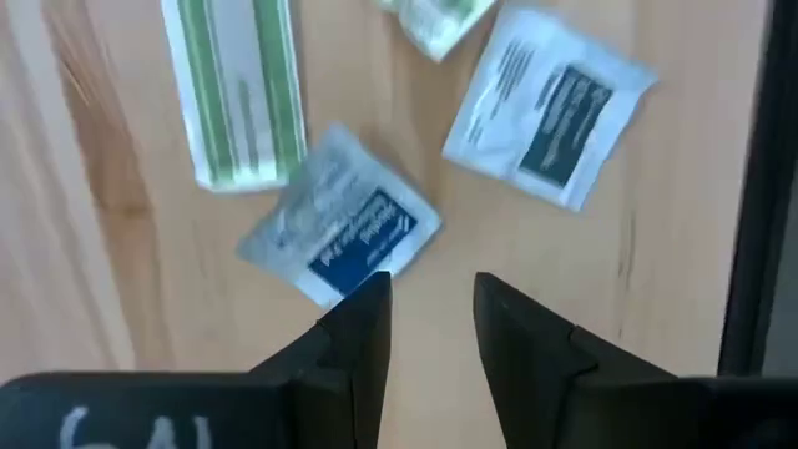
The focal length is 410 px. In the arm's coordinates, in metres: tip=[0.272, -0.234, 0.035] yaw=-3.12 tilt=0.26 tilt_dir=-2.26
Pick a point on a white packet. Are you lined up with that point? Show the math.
White packet: pixel (555, 91)
Spot straight below the gripper: (413, 267)
Offset right in the picture ≈ 0.048 m
Offset up in the picture ≈ 0.061 m
Picture right, in the arm's axes = (cos(yaw), sin(yaw)) = (cos(-3.12), sin(-3.12)) = (-1.000, -0.022)
Picture up, in the arm's axes = (-sin(yaw), cos(yaw)) = (0.022, -1.000)
Move = offset right × picture right + offset up × picture up = 0.048 × (-1.000, -0.022) + 0.061 × (0.022, -1.000) = (-0.047, -0.062) m
Target = tip + move = (0.272, -0.234) + (-0.047, -0.062) = (0.225, -0.296) m
Length of the move = √((-0.047)² + (-0.062)²) = 0.078 m
Lined up (within 0.02 m)? 0.078 ≥ 0.02, so no
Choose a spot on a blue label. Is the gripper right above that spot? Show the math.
Blue label: pixel (378, 228)
Spot straight below the gripper: (413, 267)
Offset right in the picture ≈ -0.012 m
Offset up in the picture ≈ 0.014 m
Picture right, in the arm's axes = (cos(yaw), sin(yaw)) = (cos(-3.12), sin(-3.12)) = (-1.000, -0.022)
Picture up, in the arm's axes = (-sin(yaw), cos(yaw)) = (0.022, -1.000)
Move = offset right × picture right + offset up × picture up = -0.012 × (-1.000, -0.022) + 0.014 × (0.022, -1.000) = (0.012, -0.014) m
Target = tip + move = (0.272, -0.234) + (0.012, -0.014) = (0.284, -0.248) m
Length of the move = √(0.012² + (-0.014)²) = 0.018 m
Lined up (within 0.02 m)? 0.018 < 0.02, so yes
